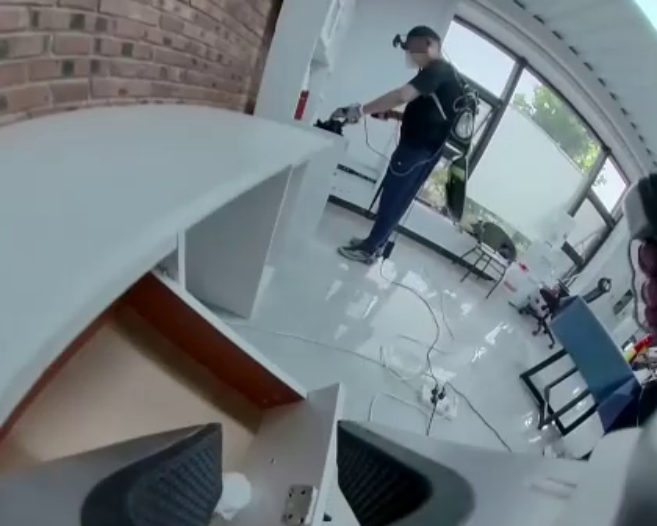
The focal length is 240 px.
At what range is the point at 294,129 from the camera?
83.9cm

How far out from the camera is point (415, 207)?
9.344 ft

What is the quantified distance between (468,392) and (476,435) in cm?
27.0

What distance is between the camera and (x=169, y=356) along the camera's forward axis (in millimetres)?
257

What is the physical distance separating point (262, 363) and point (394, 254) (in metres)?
2.190

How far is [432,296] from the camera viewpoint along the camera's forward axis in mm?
1917

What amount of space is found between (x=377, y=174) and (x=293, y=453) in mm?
1528

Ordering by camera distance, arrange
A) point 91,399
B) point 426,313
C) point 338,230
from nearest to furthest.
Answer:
point 91,399 → point 426,313 → point 338,230

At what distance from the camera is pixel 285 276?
134.7cm

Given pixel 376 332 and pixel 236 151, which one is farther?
pixel 376 332

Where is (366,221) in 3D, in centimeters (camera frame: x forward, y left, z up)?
(281.5, -44.6, 48.4)

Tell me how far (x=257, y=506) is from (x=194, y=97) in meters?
1.272

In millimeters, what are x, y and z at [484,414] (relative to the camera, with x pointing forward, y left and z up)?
(1085, -927, -795)

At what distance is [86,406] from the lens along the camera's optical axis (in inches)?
5.55

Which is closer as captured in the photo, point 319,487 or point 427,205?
point 319,487

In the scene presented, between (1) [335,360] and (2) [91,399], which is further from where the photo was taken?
(1) [335,360]

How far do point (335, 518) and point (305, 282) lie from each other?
1.133 metres

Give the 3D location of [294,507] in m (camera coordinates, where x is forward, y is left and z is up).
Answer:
(0.143, 0.020, -0.221)

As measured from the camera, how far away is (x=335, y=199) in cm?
287.7

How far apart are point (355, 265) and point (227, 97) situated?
4.407 ft

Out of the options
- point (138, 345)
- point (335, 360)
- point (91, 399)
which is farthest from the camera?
point (335, 360)

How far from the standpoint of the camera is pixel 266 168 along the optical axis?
0.775 ft

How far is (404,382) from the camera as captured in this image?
105.5 cm
